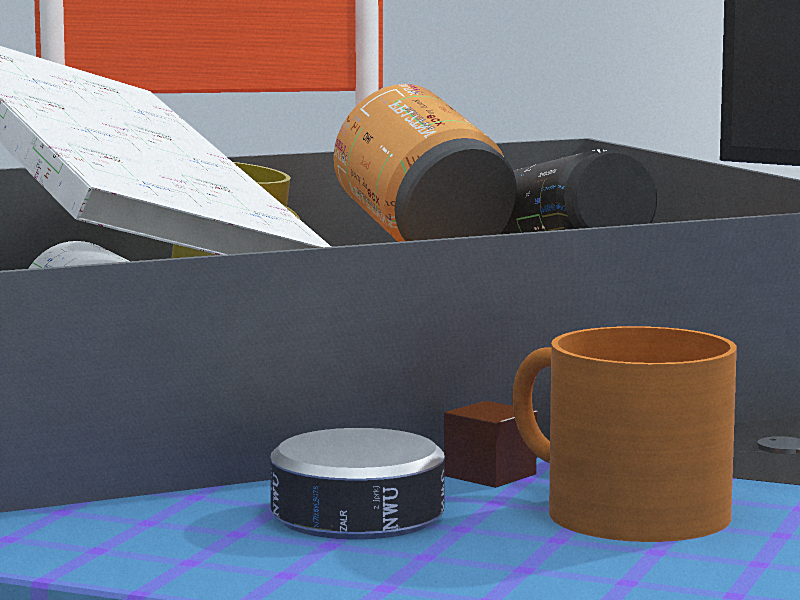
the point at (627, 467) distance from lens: 98 centimeters
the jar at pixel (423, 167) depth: 130 centimeters
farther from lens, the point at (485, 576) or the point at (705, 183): the point at (705, 183)
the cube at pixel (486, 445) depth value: 108 centimeters
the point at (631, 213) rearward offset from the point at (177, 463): 22 centimeters
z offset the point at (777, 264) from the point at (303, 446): 18 centimeters
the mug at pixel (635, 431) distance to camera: 98 centimeters
